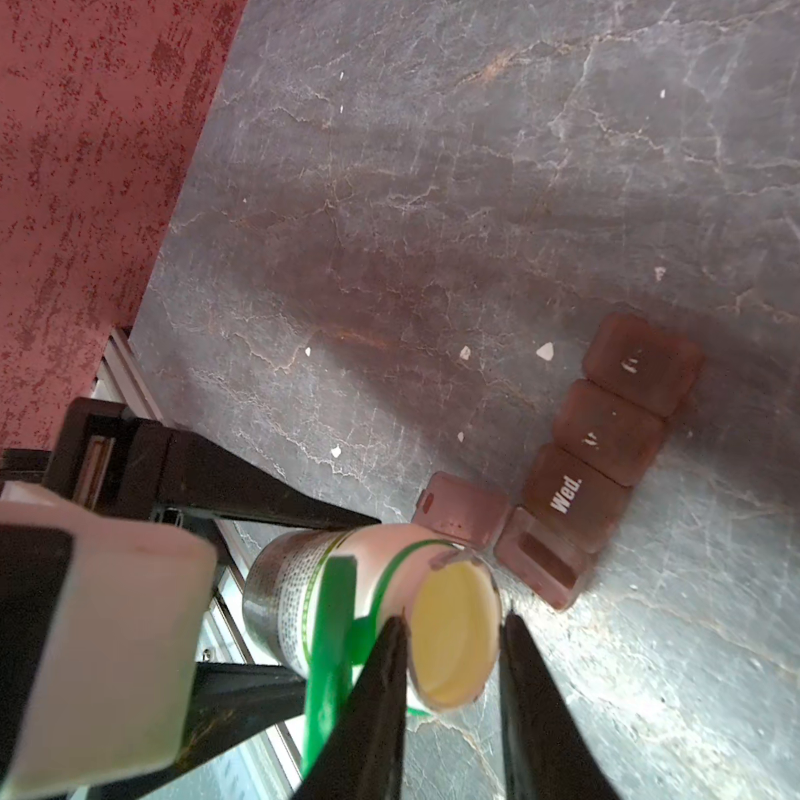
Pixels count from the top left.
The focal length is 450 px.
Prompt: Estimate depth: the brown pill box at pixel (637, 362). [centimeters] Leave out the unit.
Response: 17.6

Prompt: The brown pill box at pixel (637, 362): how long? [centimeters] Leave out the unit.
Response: 4.0

